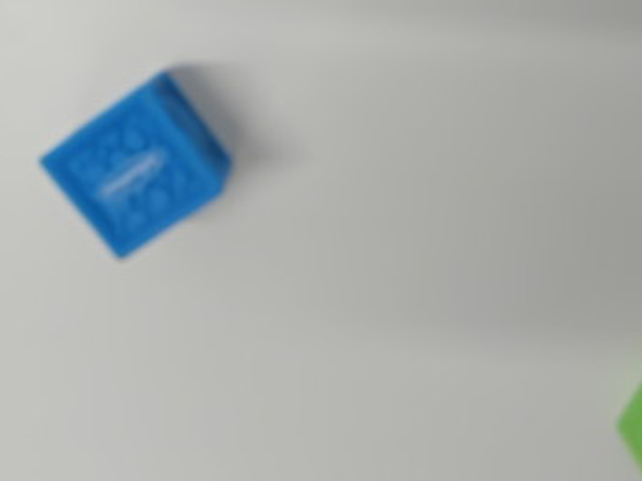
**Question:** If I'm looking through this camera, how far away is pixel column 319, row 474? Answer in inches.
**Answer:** Roughly 19.0 in.

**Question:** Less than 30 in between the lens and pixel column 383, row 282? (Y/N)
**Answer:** Y.

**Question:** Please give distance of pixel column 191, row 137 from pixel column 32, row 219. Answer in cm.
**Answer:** Roughly 10.2 cm.

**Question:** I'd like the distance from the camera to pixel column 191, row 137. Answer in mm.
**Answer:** Roughly 390 mm.

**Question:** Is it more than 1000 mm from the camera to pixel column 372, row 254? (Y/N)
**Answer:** N.

